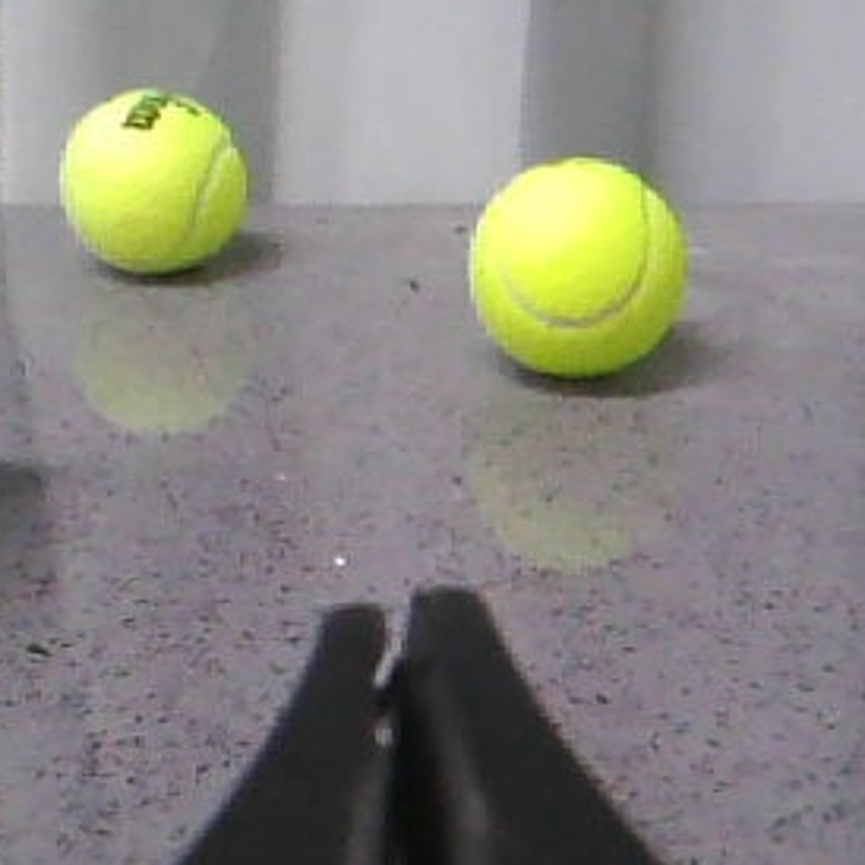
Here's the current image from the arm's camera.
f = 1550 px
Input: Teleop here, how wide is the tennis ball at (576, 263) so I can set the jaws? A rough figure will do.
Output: 64 millimetres
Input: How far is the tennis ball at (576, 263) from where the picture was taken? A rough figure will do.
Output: 450 millimetres
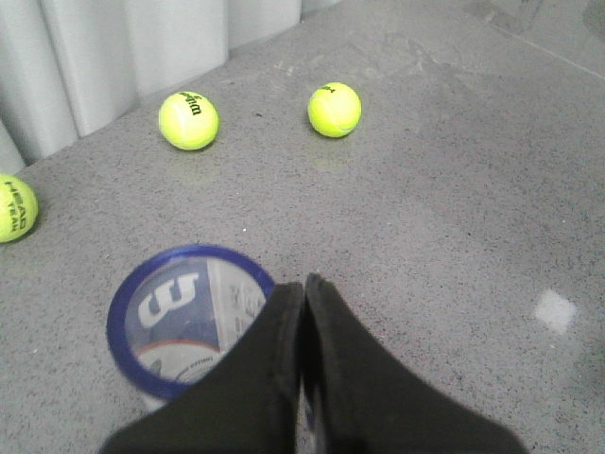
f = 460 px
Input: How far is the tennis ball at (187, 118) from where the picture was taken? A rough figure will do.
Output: 519 millimetres
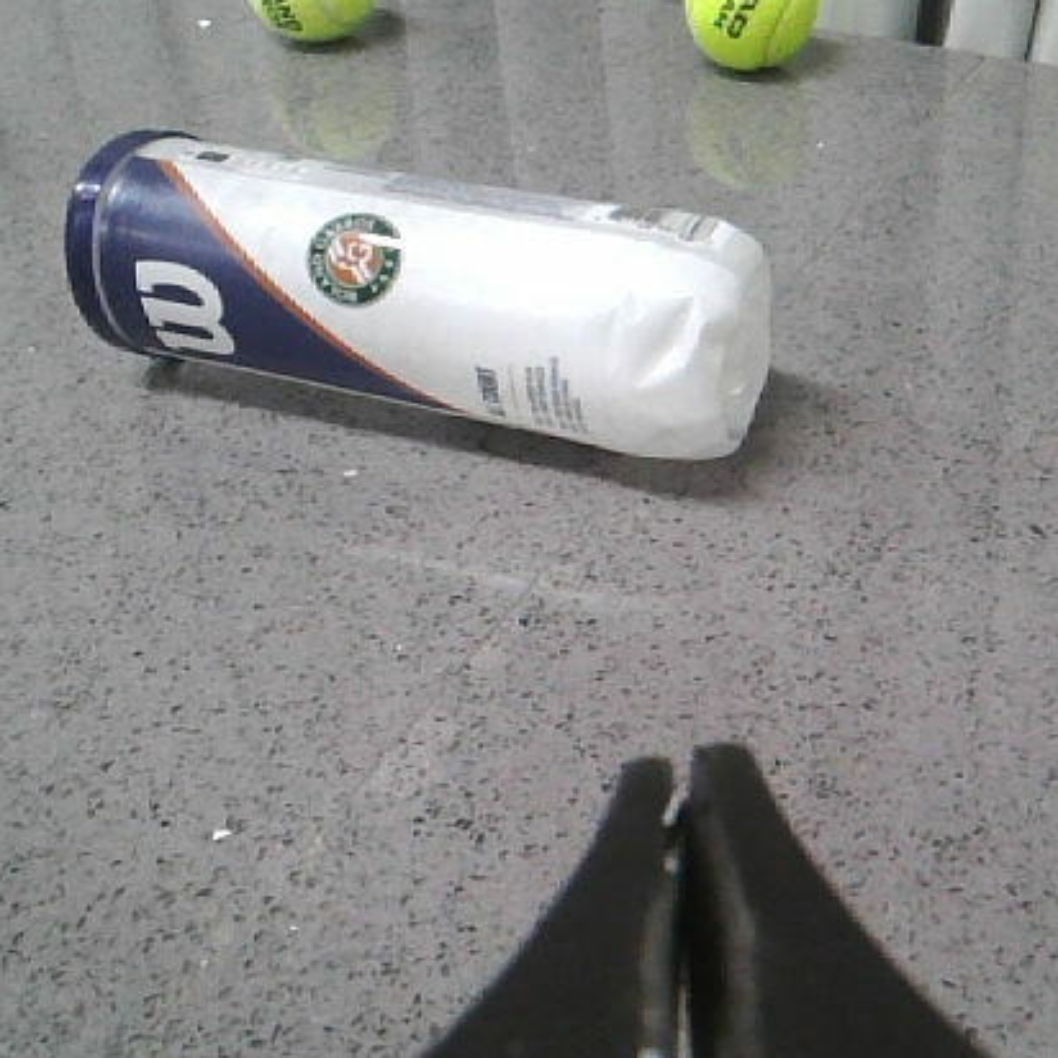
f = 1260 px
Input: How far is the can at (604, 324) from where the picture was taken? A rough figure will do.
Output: 352 millimetres
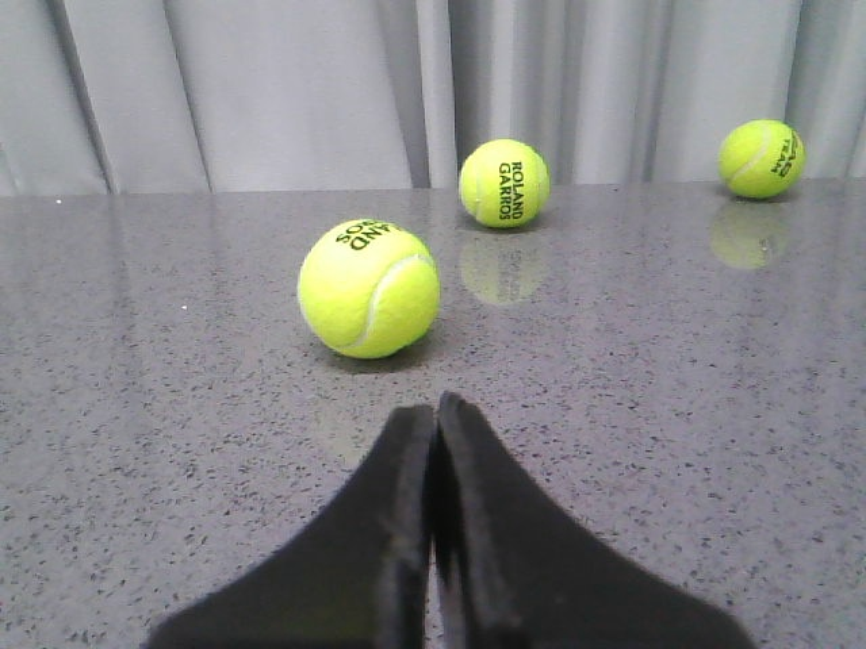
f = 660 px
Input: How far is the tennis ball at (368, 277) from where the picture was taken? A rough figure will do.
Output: 295 millimetres
